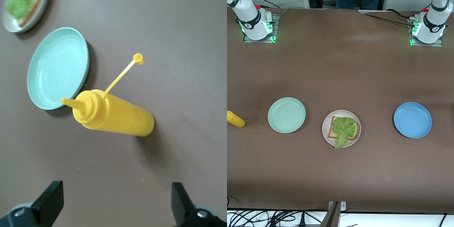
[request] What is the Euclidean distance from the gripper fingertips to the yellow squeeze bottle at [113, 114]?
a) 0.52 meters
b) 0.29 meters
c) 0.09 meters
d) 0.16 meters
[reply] c
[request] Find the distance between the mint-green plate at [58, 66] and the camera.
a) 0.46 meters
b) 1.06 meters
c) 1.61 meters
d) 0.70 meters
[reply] a
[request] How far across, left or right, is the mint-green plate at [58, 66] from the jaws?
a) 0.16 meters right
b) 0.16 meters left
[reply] b
